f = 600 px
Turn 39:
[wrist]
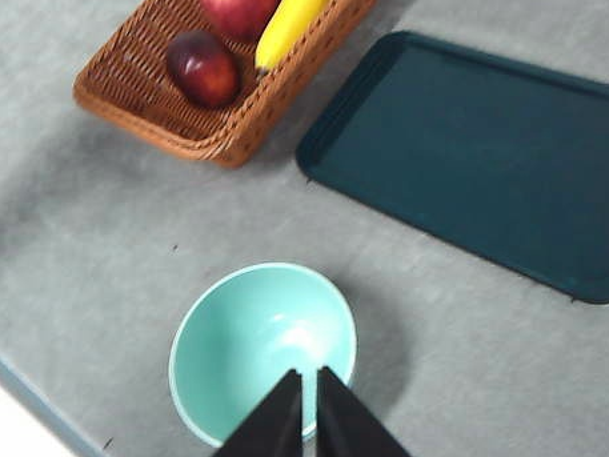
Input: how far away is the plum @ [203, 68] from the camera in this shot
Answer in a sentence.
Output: I'd say 0.503 metres.
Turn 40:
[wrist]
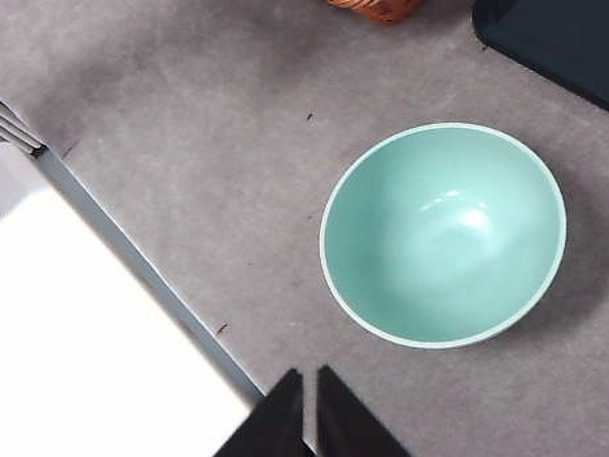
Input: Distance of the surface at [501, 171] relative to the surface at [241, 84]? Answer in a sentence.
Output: The distance is about 0.216 metres.
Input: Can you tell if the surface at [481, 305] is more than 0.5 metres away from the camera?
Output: no
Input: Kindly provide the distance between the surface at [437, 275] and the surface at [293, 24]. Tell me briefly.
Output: Straight line: 0.228 metres.
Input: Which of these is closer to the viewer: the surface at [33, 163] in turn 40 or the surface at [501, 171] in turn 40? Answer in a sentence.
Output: It's the surface at [501, 171] in turn 40.
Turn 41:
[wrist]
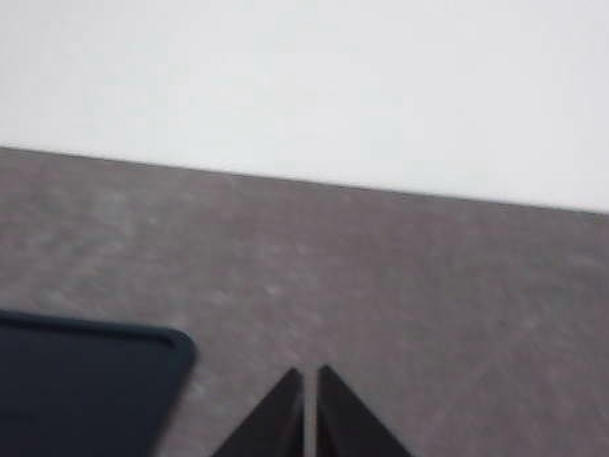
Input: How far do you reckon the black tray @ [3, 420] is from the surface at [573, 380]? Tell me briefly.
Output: About 0.363 metres apart.
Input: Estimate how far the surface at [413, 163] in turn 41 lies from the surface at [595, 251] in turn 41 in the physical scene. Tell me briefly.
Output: approx 0.218 metres
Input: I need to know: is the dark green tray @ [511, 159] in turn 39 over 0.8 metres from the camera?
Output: no
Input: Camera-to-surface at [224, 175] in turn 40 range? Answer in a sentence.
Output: That's 0.425 metres.
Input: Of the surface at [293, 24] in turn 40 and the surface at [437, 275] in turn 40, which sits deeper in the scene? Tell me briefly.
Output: The surface at [293, 24] in turn 40, by depth.
